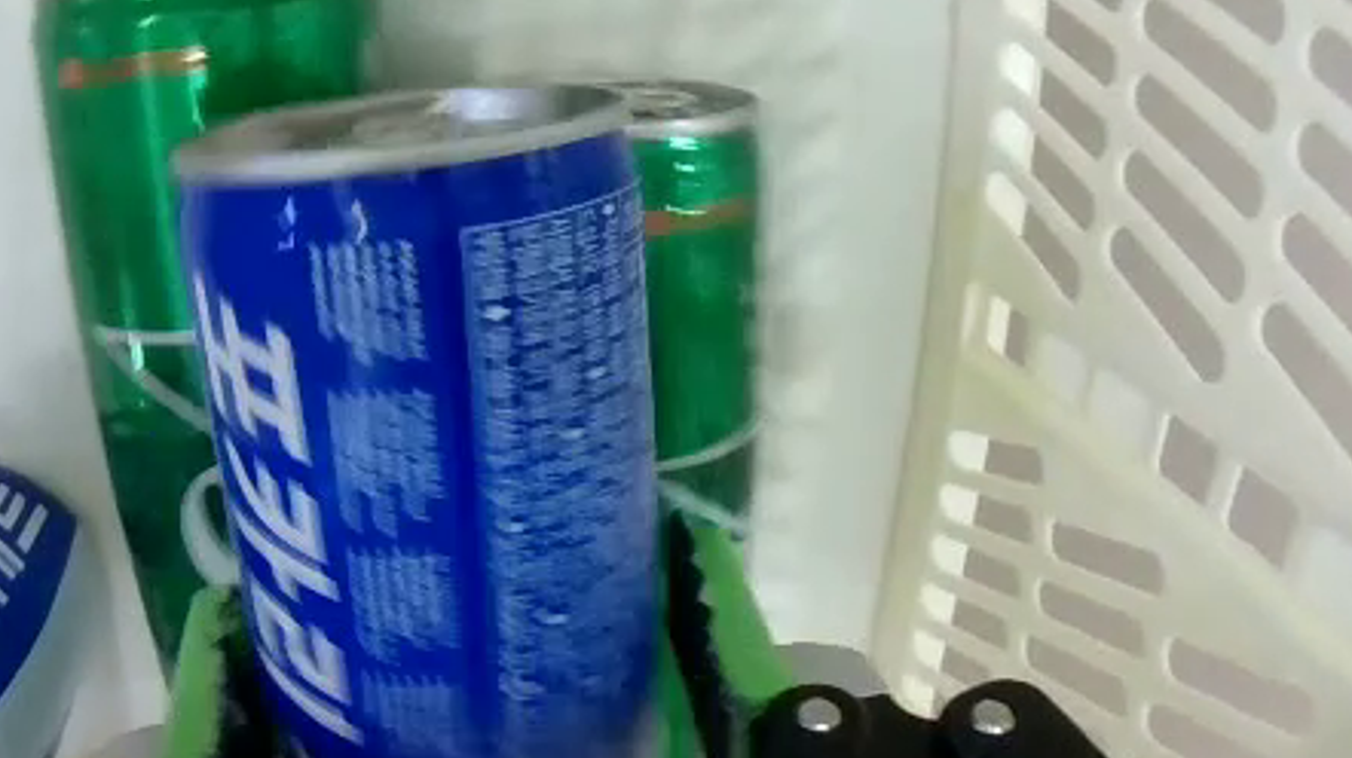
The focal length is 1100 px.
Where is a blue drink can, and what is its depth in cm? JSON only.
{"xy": [426, 530], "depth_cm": 10.5}
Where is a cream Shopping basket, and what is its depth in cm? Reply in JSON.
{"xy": [1173, 255], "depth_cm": 13.9}
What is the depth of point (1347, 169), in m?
0.10
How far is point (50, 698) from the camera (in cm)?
16.9
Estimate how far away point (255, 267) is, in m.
0.10
